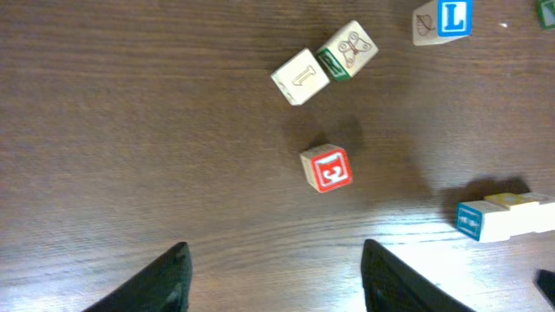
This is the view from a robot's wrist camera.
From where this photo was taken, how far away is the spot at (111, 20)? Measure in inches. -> It's roughly 8.2 inches from the lens.
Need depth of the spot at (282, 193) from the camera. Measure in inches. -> 10.0 inches from the camera.
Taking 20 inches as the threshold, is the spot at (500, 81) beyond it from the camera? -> No
